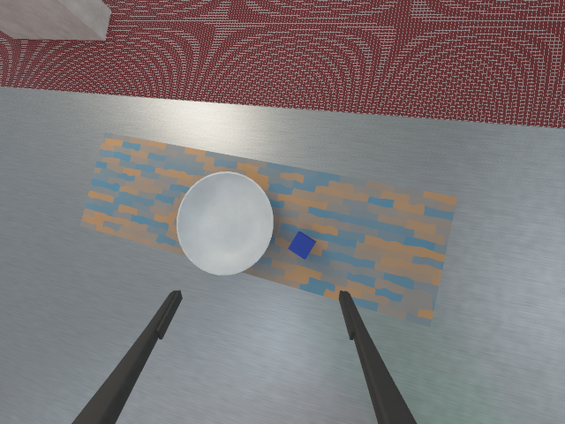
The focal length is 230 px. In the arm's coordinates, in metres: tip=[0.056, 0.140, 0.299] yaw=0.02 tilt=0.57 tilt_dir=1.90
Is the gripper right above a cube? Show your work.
Cube: pixel (302, 245)
Where the gripper would land: (306, 249)
Offset right in the image ≈ -0.007 m
Offset up in the image ≈ 0.006 m
Image right, in the arm's axes = (cos(yaw), sin(yaw)) = (cos(0.02), sin(0.02)) = (1.000, 0.020)
Image up, in the arm's axes = (-sin(yaw), cos(yaw)) = (-0.020, 1.000)
Move = offset right · image right + offset up · image up = -0.007 · (1.000, 0.020) + 0.006 · (-0.020, 1.000) = (-0.007, 0.006) m
Goal = tip + move = (0.056, 0.140) + (-0.007, 0.006) = (0.049, 0.146) m
Length of the move = √((-0.007)² + 0.006²) = 0.009 m
Lined up (within 0.02 m)? 0.009 < 0.02, so yes
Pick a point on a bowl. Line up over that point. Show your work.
Bowl: pixel (224, 223)
Where the gripper would land: (306, 249)
Offset right in the image ≈ -0.150 m
Offset up in the image ≈ 0.042 m
Image right, in the arm's axes = (cos(yaw), sin(yaw)) = (cos(0.02), sin(0.02)) = (1.000, 0.020)
Image up, in the arm's axes = (-sin(yaw), cos(yaw)) = (-0.020, 1.000)
Move = offset right · image right + offset up · image up = -0.150 · (1.000, 0.020) + 0.042 · (-0.020, 1.000) = (-0.151, 0.039) m
Goal = tip + move = (0.056, 0.140) + (-0.151, 0.039) = (-0.095, 0.179) m
Length of the move = √((-0.151)² + 0.039²) = 0.156 m
Lined up already (within 0.02 m)? 0.156 ≥ 0.02, so no
